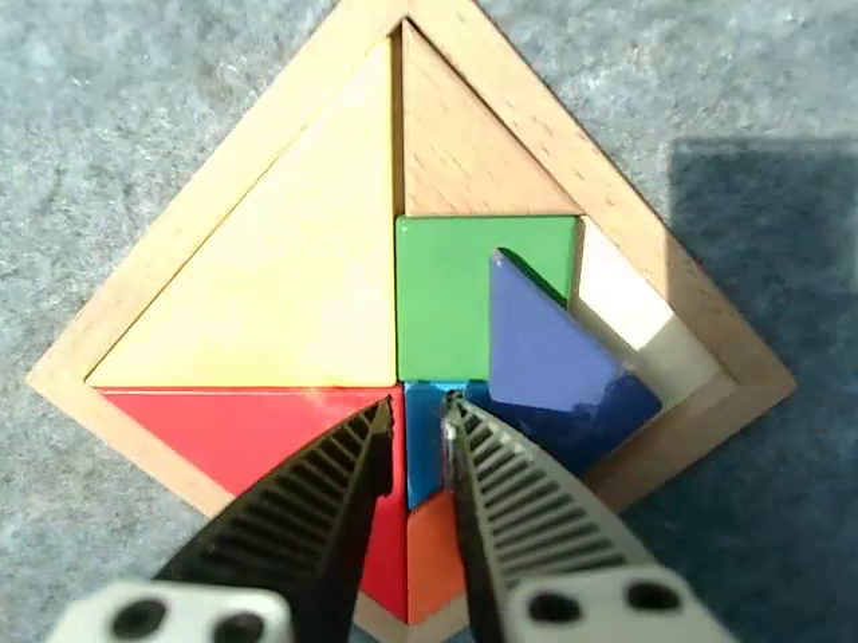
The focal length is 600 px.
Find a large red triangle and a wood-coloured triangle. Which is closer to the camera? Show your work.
Large red triangle: pixel (241, 429), depth ≈ 13.7 cm
Wood-coloured triangle: pixel (463, 149), depth ≈ 11.4 cm
Compare the depths: 11.4 < 13.7
Answer: wood-coloured triangle
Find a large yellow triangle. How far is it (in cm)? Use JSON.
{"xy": [268, 281], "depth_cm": 12.4}
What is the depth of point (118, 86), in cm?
12.0
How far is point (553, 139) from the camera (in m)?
0.113
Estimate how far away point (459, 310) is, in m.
0.125
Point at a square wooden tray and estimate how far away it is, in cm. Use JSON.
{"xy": [215, 205], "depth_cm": 11.9}
